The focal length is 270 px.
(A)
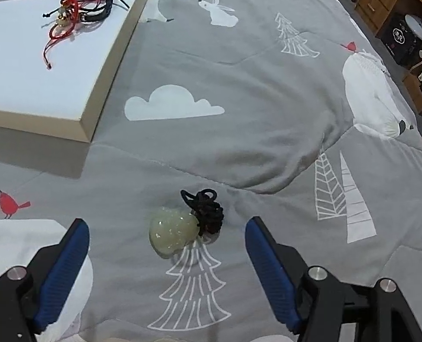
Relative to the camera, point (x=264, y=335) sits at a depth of 6.4 in.
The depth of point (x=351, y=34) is 12.2 in.
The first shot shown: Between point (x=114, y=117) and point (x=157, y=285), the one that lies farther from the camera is point (x=114, y=117).
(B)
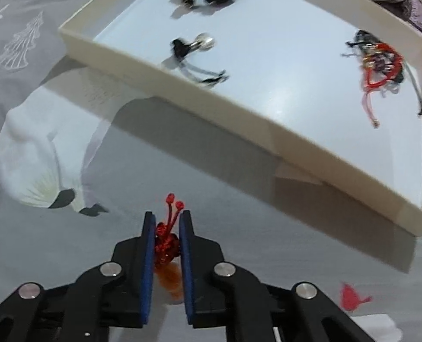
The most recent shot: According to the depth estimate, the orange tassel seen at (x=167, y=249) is 4.4 in from the camera.
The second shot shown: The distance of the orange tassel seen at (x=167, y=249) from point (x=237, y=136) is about 3.7 in.
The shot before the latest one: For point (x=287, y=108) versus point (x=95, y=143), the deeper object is point (x=287, y=108).
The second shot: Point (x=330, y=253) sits 6.1 in from the camera.
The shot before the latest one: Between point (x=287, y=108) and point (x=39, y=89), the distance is 9.1 in.
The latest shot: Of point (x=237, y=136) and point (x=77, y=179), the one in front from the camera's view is point (x=77, y=179).
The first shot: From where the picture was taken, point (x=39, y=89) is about 7.9 in away.
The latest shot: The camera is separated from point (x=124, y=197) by 6.0 in.
